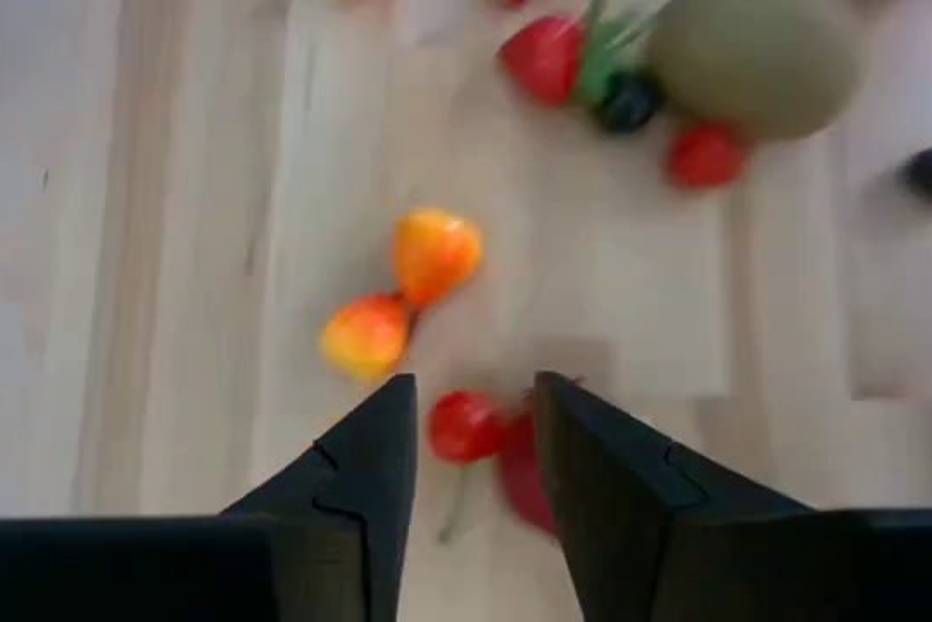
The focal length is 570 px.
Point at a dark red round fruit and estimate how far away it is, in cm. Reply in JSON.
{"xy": [465, 425], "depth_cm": 19.0}
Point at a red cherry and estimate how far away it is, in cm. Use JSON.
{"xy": [706, 156], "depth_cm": 20.4}
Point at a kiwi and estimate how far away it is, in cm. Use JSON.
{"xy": [756, 59], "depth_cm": 18.6}
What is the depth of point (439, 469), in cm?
20.7
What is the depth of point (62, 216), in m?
0.23
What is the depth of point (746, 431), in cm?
20.4
